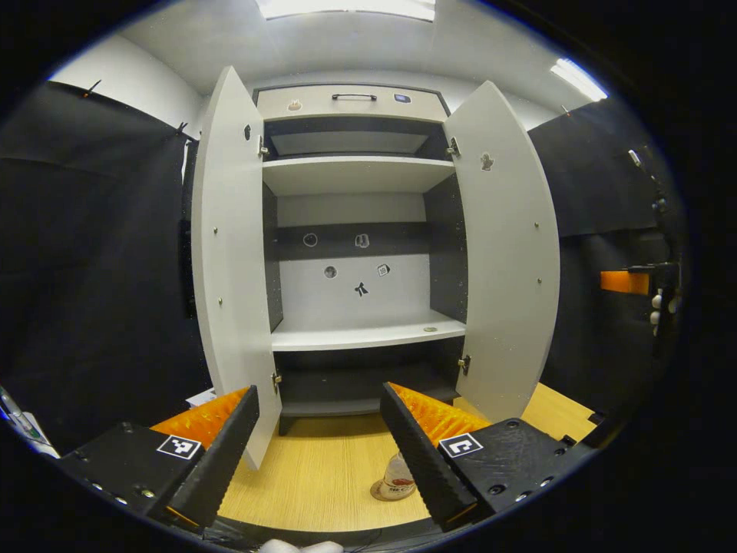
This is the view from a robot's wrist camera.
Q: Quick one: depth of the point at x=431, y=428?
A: 96 mm
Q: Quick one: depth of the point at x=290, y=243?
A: 690 mm
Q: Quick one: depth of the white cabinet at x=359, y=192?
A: 714 mm
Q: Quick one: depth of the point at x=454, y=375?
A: 573 mm
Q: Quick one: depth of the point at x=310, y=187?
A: 616 mm
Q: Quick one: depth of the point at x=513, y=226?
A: 372 mm
